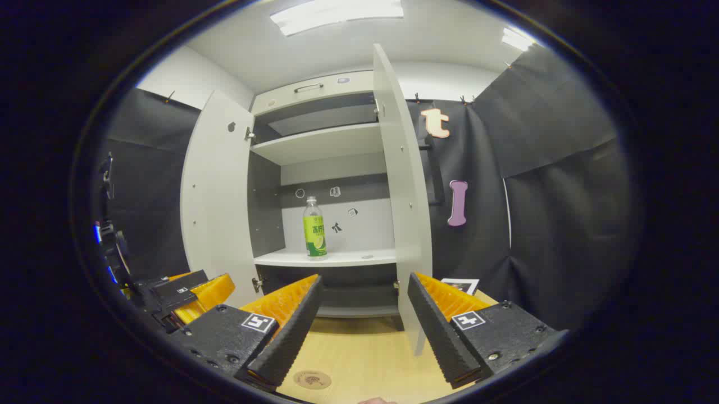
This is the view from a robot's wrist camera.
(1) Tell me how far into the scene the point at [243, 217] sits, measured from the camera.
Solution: The camera is 49.6 cm from the point at [243, 217].
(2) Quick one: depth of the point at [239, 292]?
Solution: The camera is 39.8 cm from the point at [239, 292].
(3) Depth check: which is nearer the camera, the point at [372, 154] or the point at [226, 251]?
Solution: The nearer one is the point at [226, 251].
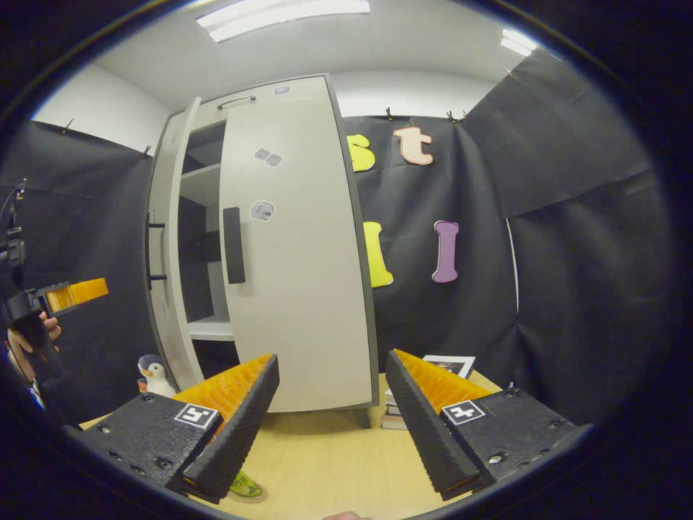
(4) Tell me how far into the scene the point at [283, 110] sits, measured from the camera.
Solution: The camera is 42.2 cm from the point at [283, 110].
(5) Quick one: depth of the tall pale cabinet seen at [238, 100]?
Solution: The camera is 43.8 cm from the tall pale cabinet seen at [238, 100].
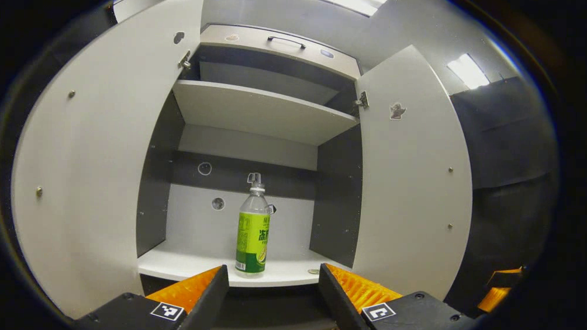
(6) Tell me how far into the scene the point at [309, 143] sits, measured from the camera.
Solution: The camera is 67.2 cm from the point at [309, 143].
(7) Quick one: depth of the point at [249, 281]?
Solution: The camera is 27.3 cm from the point at [249, 281].
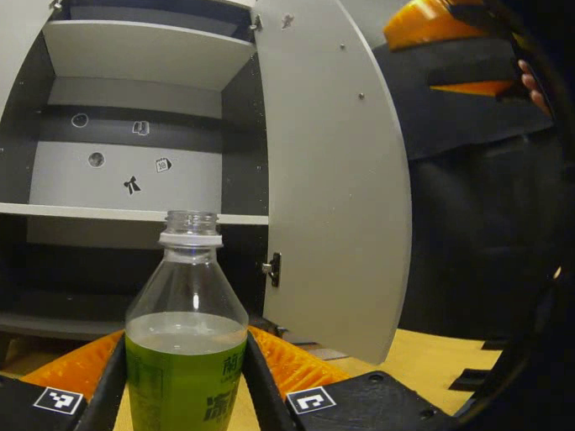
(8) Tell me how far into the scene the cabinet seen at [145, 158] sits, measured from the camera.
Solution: The camera is 57.1 cm from the cabinet seen at [145, 158].
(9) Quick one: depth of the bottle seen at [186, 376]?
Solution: The camera is 9.2 cm from the bottle seen at [186, 376].
